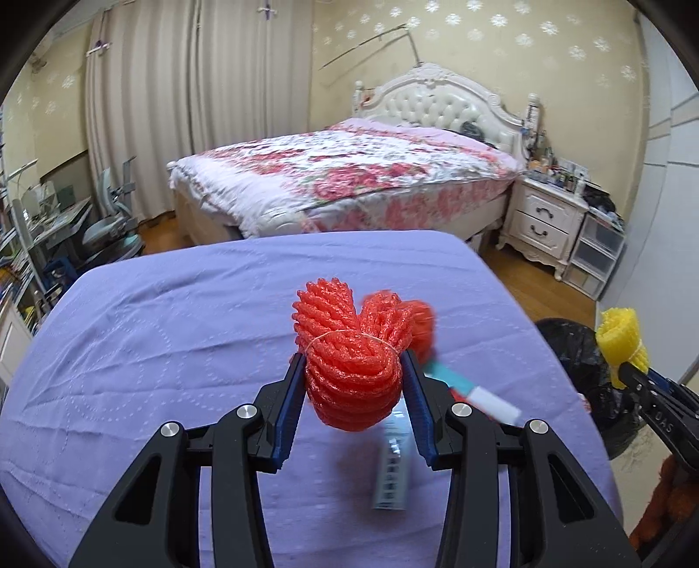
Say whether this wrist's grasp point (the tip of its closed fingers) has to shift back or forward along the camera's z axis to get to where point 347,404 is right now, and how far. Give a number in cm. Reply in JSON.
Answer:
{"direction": "back", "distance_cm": 3.6}

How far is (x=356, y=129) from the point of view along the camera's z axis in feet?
6.60

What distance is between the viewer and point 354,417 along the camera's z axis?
0.10m

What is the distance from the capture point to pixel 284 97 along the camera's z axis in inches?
91.58

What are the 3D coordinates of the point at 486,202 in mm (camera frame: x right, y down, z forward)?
(701, -483, 1237)

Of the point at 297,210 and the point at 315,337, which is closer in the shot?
the point at 315,337

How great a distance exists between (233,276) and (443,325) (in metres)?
0.26

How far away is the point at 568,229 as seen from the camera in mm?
1247

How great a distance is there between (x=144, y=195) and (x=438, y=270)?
2.78m

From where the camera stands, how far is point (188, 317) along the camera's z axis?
10.43 inches

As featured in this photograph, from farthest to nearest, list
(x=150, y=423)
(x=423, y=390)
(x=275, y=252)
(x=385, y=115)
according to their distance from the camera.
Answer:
(x=385, y=115) > (x=275, y=252) > (x=150, y=423) > (x=423, y=390)

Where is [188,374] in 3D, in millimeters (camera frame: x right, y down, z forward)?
(-153, 75, 206)

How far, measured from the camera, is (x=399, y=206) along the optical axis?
753mm

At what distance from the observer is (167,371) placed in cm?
20.6

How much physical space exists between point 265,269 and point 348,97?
309.7cm

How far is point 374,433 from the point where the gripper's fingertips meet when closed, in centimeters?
8.3

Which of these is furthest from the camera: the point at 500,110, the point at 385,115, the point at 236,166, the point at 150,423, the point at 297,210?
the point at 385,115

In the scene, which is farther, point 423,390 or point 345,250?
point 345,250

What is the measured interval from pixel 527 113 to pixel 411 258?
1980mm

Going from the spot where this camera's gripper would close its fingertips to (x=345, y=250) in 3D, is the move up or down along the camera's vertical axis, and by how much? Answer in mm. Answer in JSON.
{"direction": "up", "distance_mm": 96}

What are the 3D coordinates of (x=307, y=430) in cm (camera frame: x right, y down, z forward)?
(-3.4, 10.0, 17.8)

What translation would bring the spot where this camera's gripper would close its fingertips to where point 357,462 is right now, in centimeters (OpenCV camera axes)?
(0.3, 8.2, 2.9)

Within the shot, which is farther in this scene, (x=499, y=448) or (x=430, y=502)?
(x=430, y=502)

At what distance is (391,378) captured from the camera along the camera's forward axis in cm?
9.9

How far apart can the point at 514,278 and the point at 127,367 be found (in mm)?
1755

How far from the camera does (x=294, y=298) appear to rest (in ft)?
0.97

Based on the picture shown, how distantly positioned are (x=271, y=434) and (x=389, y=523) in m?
0.13
